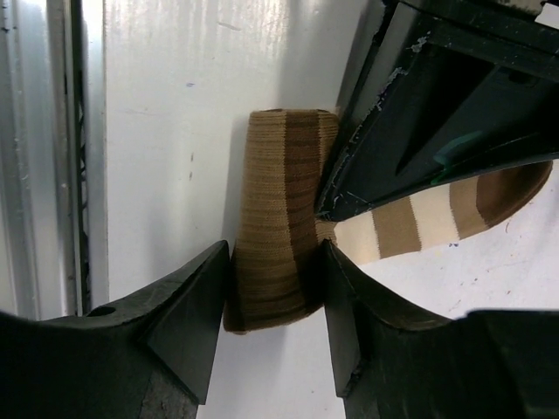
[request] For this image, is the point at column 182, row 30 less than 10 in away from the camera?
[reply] Yes
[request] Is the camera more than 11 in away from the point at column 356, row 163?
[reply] No
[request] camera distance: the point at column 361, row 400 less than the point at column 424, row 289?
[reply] Yes
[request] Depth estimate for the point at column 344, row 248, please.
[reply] Around 6.9 in
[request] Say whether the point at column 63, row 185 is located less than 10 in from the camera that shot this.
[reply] Yes
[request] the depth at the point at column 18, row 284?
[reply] Around 5.6 in
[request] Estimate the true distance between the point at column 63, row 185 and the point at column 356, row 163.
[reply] Around 4.5 in
